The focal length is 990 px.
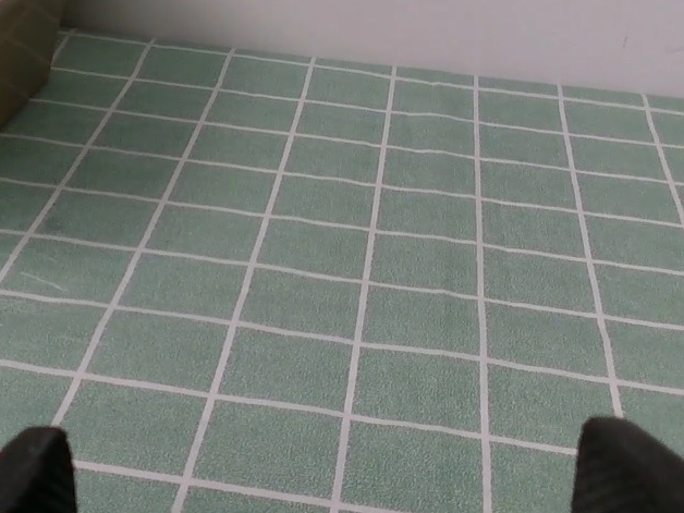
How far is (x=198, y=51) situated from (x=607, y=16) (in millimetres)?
238

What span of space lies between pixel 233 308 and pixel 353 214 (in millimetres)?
92

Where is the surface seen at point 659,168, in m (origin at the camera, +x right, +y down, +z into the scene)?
(0.164, -0.046, 0.520)

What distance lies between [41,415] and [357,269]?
0.148 metres

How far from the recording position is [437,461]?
1.098 feet

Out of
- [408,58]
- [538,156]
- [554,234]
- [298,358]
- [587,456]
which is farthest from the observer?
[408,58]

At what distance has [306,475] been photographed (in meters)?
0.323

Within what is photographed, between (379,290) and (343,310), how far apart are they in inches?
0.85

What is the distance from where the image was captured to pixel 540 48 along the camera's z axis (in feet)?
1.913

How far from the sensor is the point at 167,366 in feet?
1.176

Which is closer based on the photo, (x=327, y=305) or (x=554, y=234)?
(x=327, y=305)

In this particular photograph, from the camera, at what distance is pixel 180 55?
0.584 m

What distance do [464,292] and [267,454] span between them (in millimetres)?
126

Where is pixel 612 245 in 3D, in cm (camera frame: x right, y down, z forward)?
(12.2, -0.5, 45.5)

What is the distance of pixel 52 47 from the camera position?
0.513 m

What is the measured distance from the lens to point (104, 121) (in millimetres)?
507

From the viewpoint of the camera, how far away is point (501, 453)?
0.341 m

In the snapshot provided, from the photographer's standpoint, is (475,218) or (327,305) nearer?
(327,305)

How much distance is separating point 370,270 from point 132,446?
0.451ft

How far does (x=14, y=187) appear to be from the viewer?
1.462ft

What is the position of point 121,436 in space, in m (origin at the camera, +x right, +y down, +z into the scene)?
(-0.074, 0.060, 0.328)

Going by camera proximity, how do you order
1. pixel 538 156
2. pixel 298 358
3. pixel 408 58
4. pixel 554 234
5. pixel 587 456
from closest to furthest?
pixel 587 456
pixel 298 358
pixel 554 234
pixel 538 156
pixel 408 58
